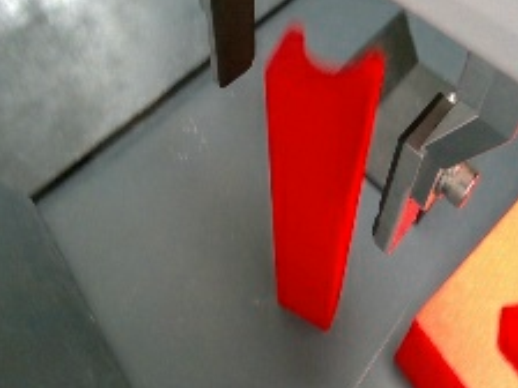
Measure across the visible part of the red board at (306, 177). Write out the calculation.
Actual size: about 3.9 cm
Edges: (270, 170), (359, 188)
Apparent size = sqrt((359 - 270)^2 + (188 - 170)^2) = 91 px
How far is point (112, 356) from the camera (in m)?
0.229
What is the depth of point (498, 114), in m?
0.088
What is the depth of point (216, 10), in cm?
12.7
